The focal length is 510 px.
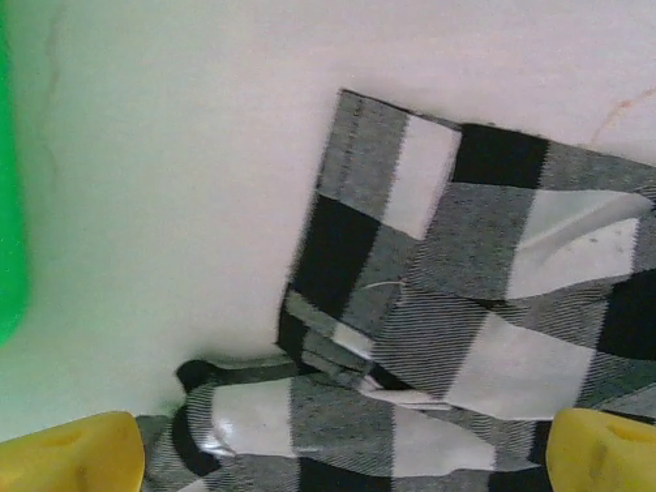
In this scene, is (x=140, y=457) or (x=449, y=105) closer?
(x=140, y=457)

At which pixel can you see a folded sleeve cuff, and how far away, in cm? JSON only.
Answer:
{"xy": [438, 261], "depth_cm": 17.3}

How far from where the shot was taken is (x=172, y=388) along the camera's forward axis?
22.6 centimetres

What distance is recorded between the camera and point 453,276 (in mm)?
173

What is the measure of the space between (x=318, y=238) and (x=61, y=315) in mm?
130

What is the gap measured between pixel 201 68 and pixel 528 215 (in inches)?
5.09

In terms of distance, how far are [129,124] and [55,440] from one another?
5.96 inches

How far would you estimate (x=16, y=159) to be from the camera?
0.218m

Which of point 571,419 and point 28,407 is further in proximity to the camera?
point 28,407

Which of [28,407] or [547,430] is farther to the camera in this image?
[28,407]

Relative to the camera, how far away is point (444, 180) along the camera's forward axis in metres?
0.173

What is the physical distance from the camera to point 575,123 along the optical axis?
165 mm

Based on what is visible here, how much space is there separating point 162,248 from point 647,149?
0.181 m

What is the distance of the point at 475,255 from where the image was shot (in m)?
0.171

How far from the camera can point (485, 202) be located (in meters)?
0.171

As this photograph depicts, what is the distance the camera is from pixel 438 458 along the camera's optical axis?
184mm

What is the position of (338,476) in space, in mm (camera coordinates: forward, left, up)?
(193, -4, -87)

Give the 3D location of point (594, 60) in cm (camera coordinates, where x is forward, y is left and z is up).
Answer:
(16.0, -8.4, 5.9)
